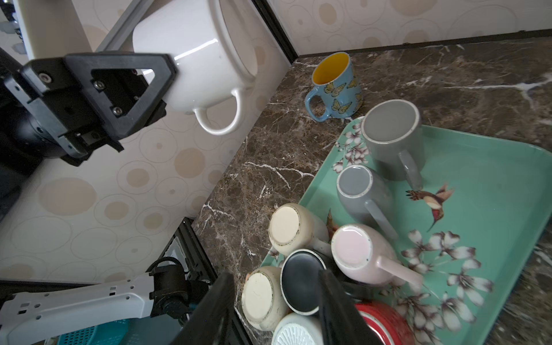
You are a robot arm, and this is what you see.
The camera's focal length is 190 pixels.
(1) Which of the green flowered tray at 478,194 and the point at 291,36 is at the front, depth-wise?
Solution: green flowered tray at 478,194
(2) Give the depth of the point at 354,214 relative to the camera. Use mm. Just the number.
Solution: 309
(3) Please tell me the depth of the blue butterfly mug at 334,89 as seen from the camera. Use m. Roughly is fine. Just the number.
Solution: 0.41
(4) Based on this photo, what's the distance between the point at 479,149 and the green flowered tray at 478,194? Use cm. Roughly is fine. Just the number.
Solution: 7
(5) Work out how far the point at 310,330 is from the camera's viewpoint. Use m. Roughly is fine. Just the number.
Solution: 0.26
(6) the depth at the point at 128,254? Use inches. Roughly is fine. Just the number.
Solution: 26
